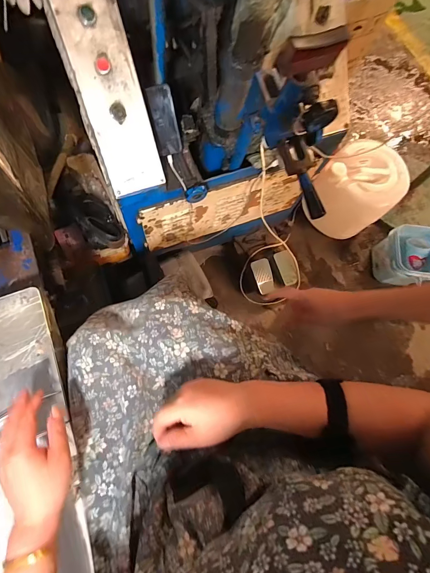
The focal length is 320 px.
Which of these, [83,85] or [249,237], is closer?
[83,85]

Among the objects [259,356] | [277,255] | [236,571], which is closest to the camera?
[236,571]

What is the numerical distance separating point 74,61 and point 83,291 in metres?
0.618

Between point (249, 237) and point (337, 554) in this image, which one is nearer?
point (337, 554)

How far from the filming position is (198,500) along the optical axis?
39.5cm

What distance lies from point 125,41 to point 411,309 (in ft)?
2.425

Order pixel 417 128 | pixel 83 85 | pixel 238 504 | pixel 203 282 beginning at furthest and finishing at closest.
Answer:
pixel 417 128, pixel 203 282, pixel 83 85, pixel 238 504

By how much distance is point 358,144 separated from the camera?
1202 mm

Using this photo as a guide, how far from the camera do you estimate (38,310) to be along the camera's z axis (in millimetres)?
534

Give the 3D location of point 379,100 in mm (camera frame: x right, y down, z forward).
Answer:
(891, -1022, 1738)

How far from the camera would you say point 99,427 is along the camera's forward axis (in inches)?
18.46

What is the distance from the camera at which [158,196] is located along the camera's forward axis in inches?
31.11

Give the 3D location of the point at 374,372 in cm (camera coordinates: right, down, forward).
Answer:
(66.1, 35.1, 140.8)

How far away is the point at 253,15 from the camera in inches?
19.65

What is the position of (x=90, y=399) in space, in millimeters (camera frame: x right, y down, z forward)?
(-188, 168, 480)

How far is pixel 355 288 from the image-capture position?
147.0 cm

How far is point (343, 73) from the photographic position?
79.5 centimetres

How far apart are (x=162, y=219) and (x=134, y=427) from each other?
60.1 cm

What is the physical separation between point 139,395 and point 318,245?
4.042 ft

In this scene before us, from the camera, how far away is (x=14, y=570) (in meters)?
0.338

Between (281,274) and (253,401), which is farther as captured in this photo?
(281,274)

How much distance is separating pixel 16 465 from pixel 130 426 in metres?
0.140

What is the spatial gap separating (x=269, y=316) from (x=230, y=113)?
2.737 feet
